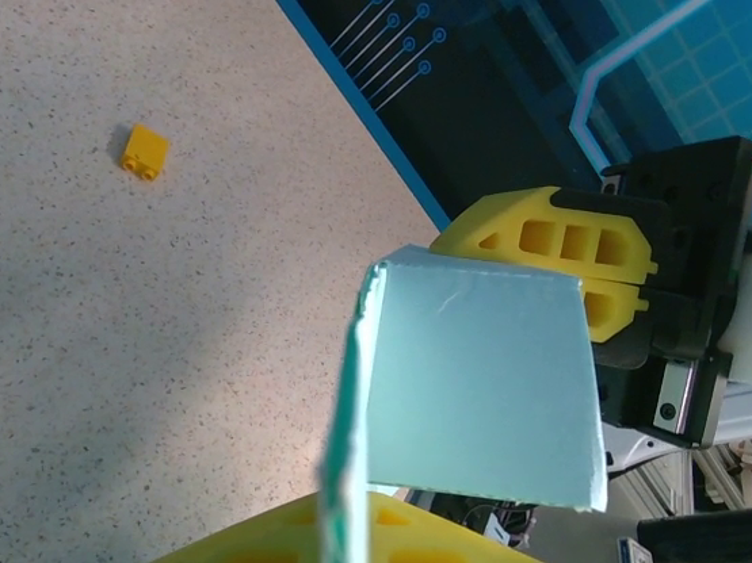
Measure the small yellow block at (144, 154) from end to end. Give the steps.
Physical size ≈ 4.1 cm
Opposite edges: (136, 175), (154, 132)
Apparent size = √((154 − 136)² + (175 − 132)²) = 47 px
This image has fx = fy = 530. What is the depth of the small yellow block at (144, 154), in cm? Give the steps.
Distance from the camera = focal length × physical size ÷ apparent size = 530 × 4.1 ÷ 47 = 46.2 cm
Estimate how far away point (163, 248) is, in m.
0.437
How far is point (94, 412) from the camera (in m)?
0.353
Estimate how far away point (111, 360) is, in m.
0.374
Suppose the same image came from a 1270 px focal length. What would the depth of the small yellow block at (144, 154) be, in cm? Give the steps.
Distance from the camera = focal length × physical size ÷ apparent size = 1270 × 4.1 ÷ 47 = 110.8 cm
